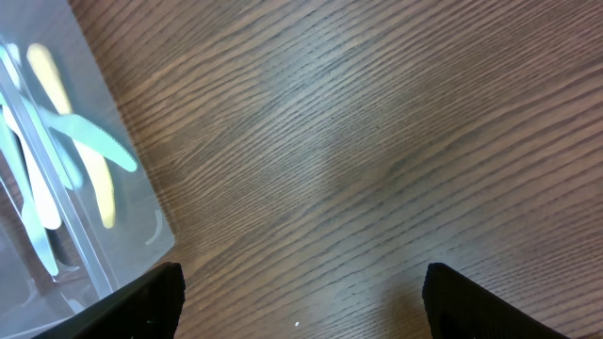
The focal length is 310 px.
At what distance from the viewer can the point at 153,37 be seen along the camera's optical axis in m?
0.260

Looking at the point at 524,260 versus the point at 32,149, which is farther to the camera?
the point at 32,149

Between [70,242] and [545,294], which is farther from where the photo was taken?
[70,242]

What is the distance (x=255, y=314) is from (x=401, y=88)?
0.239 m

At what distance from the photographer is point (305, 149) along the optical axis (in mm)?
253

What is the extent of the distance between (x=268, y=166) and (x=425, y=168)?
12.6 centimetres

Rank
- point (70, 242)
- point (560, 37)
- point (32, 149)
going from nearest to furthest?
1. point (560, 37)
2. point (32, 149)
3. point (70, 242)

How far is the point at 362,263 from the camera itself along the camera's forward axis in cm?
26.1

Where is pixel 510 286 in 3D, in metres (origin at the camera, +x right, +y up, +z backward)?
(0.169, -0.095, -0.241)

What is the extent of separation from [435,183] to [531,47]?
114mm

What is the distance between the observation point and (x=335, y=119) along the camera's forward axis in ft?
0.800

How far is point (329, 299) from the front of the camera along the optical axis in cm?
27.3

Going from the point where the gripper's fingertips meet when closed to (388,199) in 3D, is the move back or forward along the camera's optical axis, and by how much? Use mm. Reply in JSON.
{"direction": "forward", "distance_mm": 153}

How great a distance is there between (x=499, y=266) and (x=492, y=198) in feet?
0.187

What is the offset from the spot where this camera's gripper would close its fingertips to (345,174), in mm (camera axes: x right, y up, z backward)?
(38, 30, -155)

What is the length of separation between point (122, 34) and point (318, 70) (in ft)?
0.579

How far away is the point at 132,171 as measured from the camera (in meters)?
0.280

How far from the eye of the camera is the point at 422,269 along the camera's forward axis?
0.252 meters

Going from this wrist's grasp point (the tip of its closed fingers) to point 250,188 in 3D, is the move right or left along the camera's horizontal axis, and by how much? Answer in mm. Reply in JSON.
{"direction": "left", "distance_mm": 42}

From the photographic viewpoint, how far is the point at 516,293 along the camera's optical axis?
0.241 m

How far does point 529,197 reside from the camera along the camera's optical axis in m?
0.228

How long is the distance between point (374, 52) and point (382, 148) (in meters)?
0.073

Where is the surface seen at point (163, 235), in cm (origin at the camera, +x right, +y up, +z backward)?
(-13.0, -6.5, -29.3)

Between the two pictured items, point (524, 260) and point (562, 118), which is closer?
point (562, 118)

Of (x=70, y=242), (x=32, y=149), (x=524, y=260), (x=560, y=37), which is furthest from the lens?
(x=70, y=242)

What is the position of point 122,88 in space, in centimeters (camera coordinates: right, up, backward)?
(-15.8, 7.2, -27.3)

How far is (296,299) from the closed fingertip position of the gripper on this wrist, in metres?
0.203
